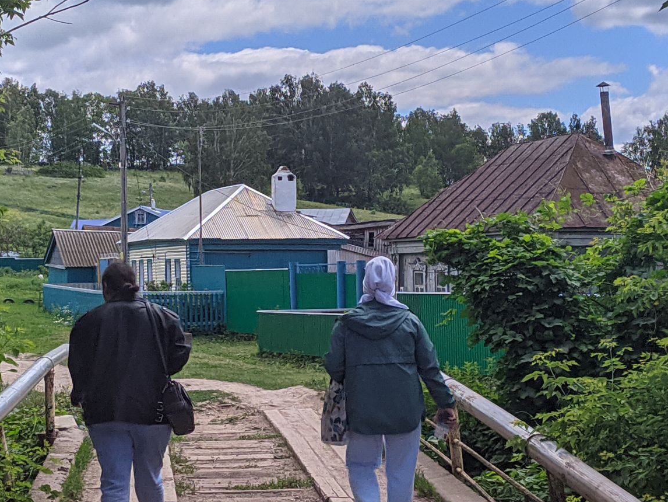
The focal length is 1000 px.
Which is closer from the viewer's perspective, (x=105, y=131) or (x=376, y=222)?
(x=105, y=131)

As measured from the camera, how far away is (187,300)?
26214 millimetres

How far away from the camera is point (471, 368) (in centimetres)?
1111

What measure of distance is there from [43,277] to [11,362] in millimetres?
50655

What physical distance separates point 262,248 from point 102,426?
30.2 m

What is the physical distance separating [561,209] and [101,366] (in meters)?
5.39

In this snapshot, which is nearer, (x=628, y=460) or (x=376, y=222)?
(x=628, y=460)

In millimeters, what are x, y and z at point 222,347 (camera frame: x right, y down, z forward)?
(-2609, 2242, 23074)

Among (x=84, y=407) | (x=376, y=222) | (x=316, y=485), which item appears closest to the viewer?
(x=84, y=407)

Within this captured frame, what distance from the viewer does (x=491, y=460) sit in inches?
341

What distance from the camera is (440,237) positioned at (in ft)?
31.6

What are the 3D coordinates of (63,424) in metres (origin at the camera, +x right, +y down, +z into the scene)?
(-2.67, 1.71, 9.61)

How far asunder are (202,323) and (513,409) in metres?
18.0

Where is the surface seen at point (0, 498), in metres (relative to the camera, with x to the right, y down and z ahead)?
(-1.77, 1.32, 5.16)

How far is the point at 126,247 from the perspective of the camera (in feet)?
117

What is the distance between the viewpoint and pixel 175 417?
5437mm

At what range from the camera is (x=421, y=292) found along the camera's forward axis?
598 inches

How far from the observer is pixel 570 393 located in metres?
8.85

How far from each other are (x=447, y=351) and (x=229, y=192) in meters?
26.2

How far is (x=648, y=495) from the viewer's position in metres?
5.15

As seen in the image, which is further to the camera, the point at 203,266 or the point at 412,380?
the point at 203,266

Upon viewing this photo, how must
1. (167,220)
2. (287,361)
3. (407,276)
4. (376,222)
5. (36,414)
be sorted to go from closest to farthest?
(36,414) → (287,361) → (407,276) → (167,220) → (376,222)

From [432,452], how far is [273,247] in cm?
2744
